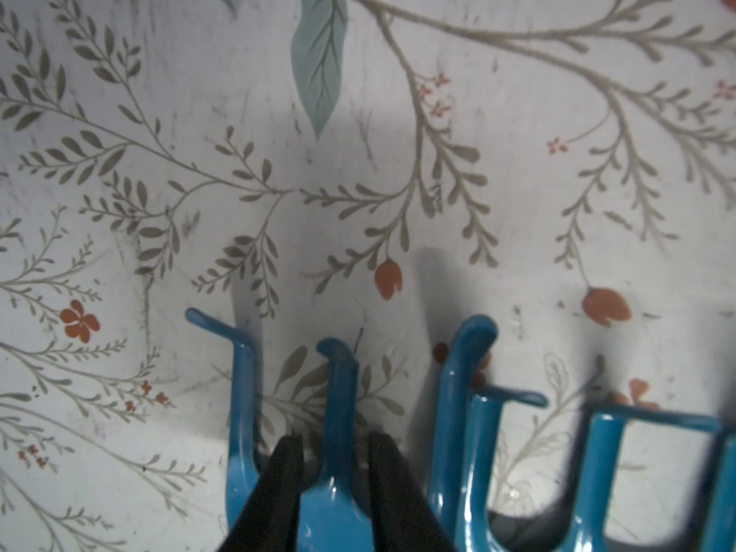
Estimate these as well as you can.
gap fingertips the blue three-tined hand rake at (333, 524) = 2.7 cm.
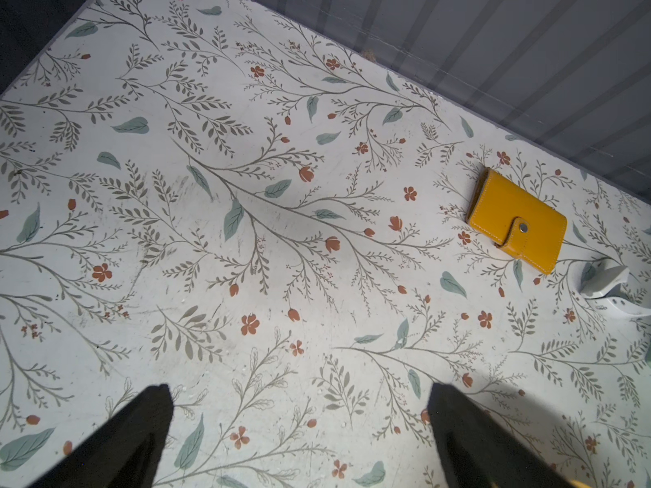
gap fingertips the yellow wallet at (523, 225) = 32.3 cm.
